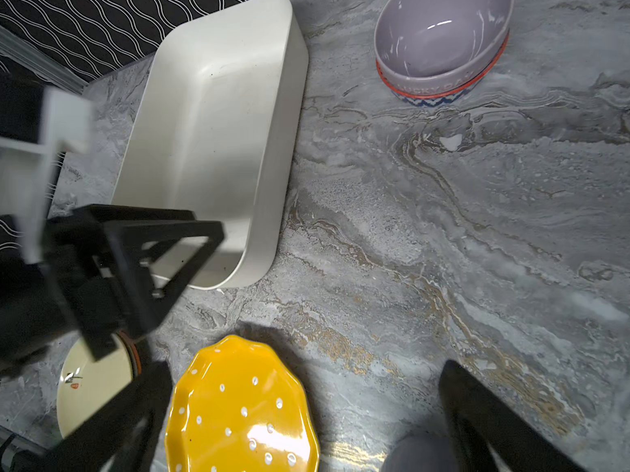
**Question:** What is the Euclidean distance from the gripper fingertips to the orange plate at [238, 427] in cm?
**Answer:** 28.0 cm

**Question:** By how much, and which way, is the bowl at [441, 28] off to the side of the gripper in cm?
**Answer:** right: 15.0 cm

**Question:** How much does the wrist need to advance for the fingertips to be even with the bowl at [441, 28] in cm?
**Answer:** 28.2 cm

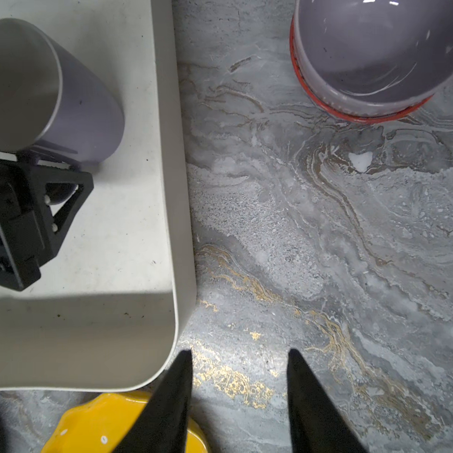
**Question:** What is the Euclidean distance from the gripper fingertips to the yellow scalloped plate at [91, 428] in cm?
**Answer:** 27.8 cm

